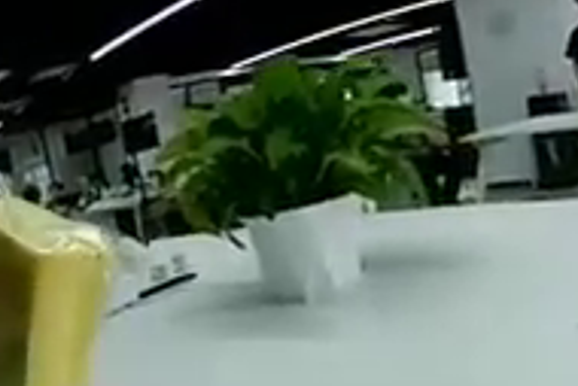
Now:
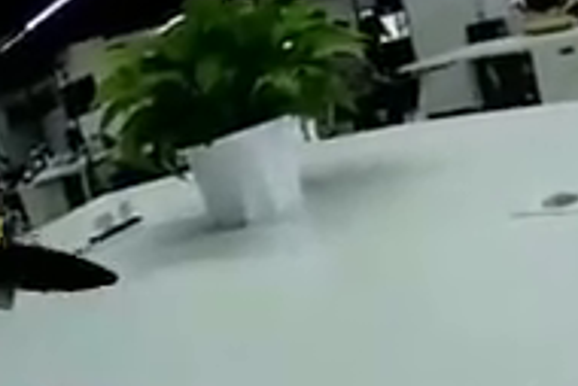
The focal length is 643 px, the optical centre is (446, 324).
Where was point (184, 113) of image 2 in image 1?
[248, 183]
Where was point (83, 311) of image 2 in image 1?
[135, 378]
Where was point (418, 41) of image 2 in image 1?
[480, 109]
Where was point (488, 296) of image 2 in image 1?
out of view
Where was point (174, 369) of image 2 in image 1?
out of view
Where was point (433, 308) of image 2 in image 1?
out of view
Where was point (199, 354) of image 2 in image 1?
out of view
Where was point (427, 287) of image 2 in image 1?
out of view
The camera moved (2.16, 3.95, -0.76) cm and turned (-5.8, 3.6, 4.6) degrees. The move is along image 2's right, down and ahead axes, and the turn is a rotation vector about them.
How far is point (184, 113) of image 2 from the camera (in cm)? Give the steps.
In image 1: (248, 183)
Lens distortion: too large to triangulate
Depth by eye ≈ 75.8 cm
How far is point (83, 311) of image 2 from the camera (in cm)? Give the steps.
In image 1: (135, 378)
Lens distortion: too large to triangulate
Depth by eye ≈ 71.0 cm
